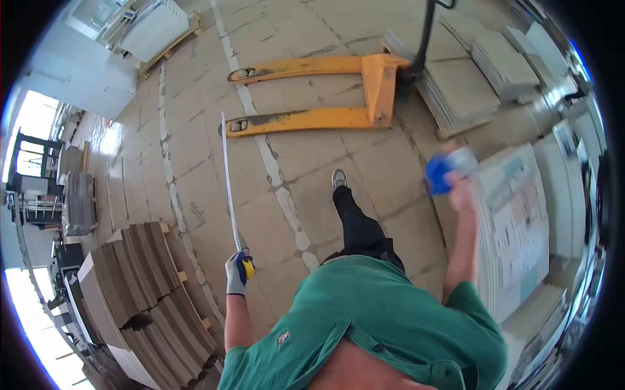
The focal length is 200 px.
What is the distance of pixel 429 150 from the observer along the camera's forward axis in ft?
3.98

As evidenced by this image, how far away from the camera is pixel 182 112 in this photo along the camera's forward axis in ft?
4.82

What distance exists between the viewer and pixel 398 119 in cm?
123.3

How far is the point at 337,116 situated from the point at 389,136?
0.38 meters

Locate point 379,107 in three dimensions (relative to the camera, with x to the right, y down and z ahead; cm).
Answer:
(47.0, -59.0, 111.6)

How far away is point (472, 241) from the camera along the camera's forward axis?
1.036 ft

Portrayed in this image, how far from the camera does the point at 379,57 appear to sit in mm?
880

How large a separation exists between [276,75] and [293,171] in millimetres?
798

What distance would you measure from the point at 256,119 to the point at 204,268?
4.061 feet

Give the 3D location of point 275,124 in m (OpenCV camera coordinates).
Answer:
(-0.204, -0.529, 1.321)

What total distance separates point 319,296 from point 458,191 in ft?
1.16

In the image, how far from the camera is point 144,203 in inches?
59.97

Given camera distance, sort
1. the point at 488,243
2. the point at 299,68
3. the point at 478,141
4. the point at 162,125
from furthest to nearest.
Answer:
the point at 162,125 → the point at 299,68 → the point at 478,141 → the point at 488,243

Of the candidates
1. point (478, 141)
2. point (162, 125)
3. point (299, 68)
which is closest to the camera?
point (478, 141)

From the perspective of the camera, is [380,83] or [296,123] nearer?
[380,83]

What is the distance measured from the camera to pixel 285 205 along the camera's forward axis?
1363 millimetres

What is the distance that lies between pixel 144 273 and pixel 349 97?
1.90 m

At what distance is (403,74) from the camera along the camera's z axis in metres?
0.94

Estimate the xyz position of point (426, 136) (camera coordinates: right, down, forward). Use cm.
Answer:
(86.3, -45.3, 118.8)

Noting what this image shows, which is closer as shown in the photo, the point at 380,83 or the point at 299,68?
the point at 380,83

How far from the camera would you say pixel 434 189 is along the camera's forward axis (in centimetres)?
38.6

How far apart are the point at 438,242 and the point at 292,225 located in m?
1.03

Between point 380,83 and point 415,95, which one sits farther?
point 415,95
